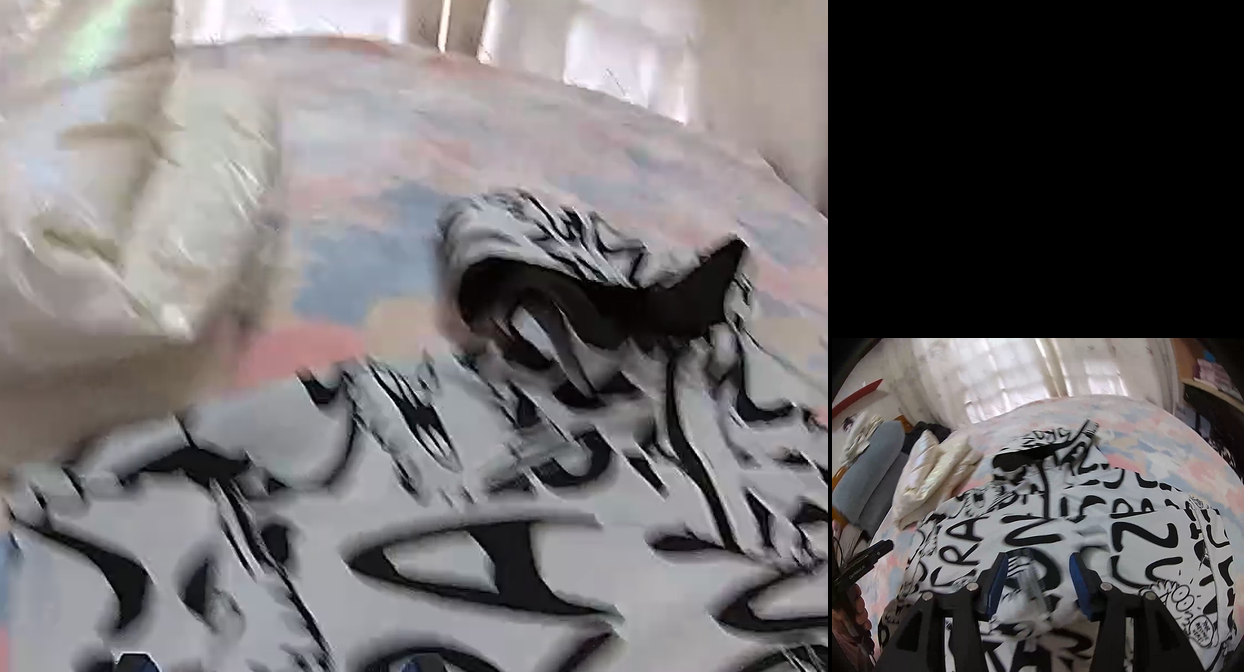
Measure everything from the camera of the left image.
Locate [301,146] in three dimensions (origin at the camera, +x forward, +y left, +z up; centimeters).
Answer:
(64.2, 10.1, 18.6)

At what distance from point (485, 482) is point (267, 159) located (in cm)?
21.5

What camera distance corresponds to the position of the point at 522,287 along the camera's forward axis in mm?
383

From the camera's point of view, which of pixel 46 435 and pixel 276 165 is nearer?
pixel 46 435

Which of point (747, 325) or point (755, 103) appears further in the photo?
point (755, 103)

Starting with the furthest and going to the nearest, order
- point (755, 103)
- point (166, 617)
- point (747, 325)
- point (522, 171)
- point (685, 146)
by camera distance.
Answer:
1. point (755, 103)
2. point (685, 146)
3. point (522, 171)
4. point (747, 325)
5. point (166, 617)

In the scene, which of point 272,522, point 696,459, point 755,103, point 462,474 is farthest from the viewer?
point 755,103

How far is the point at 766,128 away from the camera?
1217mm

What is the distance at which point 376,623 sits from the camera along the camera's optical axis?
231 mm

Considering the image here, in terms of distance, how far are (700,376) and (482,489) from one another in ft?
0.590

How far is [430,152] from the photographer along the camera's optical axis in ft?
2.272

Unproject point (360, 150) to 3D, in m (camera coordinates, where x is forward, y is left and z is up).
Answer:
(0.655, 0.045, 0.182)

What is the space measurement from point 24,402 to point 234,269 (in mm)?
108

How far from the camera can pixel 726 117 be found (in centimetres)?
127.9

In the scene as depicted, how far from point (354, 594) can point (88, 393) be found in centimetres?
13.4

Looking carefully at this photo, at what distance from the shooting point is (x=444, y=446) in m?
0.338

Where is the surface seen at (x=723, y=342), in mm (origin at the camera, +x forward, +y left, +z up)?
(420, -204, 6)

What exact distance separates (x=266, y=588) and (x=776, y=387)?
0.396m

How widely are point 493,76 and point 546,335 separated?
846 millimetres

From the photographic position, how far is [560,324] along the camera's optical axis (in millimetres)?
374

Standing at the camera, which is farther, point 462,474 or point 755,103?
point 755,103

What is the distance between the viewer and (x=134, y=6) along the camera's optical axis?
30.4cm

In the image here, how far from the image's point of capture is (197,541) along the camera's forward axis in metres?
0.236
